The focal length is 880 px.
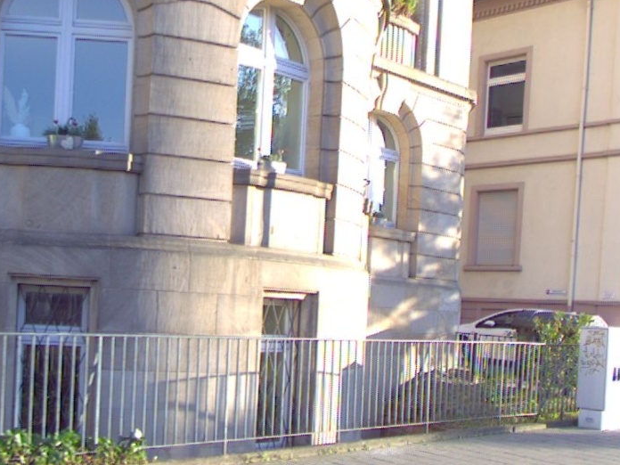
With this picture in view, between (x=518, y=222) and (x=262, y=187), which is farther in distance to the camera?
(x=518, y=222)

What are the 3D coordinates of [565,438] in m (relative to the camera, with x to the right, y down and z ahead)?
(2.89, 2.32, 10.91)

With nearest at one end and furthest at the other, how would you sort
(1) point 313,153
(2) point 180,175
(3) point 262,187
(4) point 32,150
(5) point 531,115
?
(4) point 32,150, (2) point 180,175, (3) point 262,187, (1) point 313,153, (5) point 531,115

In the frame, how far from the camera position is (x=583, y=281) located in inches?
965

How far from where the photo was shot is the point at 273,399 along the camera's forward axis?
10.8 meters

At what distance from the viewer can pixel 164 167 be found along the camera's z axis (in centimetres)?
918

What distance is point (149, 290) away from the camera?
29.4 feet

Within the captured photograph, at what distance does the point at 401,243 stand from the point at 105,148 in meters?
8.38

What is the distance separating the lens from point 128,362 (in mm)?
8760

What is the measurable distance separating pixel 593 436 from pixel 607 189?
1424 cm

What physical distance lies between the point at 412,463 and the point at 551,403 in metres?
6.84

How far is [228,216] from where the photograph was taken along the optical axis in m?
9.55

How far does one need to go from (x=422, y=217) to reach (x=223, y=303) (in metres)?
8.01

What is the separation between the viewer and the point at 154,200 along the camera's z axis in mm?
9124

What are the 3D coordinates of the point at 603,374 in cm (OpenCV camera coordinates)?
(382, 186, 1275)

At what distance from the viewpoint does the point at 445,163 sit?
1738cm

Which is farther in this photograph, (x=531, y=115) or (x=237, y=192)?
(x=531, y=115)

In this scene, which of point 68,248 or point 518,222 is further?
point 518,222

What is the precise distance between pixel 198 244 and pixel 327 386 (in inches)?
98.8

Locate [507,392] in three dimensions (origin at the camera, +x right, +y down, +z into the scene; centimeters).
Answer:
(314, 254, 1524)

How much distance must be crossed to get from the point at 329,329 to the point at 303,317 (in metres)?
0.39

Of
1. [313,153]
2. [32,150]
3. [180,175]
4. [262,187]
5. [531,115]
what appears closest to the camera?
[32,150]

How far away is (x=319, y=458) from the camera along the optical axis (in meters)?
8.20
